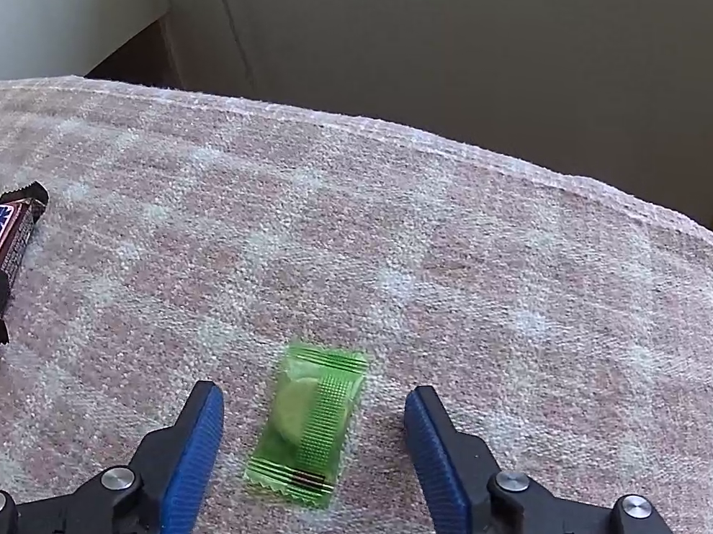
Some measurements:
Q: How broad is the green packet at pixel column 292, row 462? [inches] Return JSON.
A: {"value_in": 0.9}
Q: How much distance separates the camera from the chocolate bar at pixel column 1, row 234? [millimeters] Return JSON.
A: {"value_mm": 150}
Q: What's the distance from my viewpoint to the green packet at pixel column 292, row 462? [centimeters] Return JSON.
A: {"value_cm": 11.5}
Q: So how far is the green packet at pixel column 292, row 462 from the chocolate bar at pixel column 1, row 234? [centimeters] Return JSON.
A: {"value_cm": 14.4}
